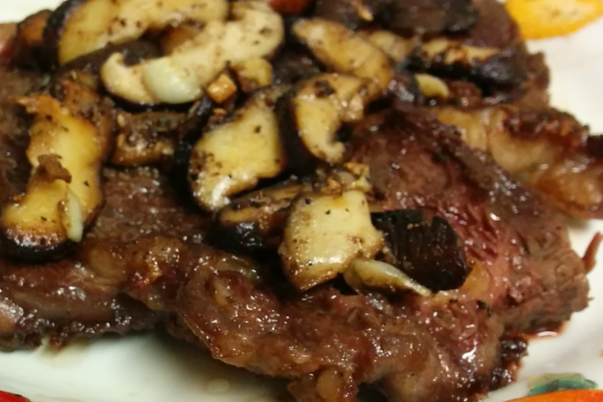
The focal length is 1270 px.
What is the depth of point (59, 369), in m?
0.335
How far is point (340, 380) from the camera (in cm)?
29.6
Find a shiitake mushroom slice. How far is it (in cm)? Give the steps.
Pixel: (196, 58)
Endpoints: (113, 94), (281, 20)
Size in pixels = sqrt((281 - 113)^2 + (94 - 20)^2) = 184 px
Physical size: about 5.2 cm
Distance from the camera = focal length * physical size / size in pixels = 1270 * 5.2 / 184 = 35.9 cm
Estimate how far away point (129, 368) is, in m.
0.336
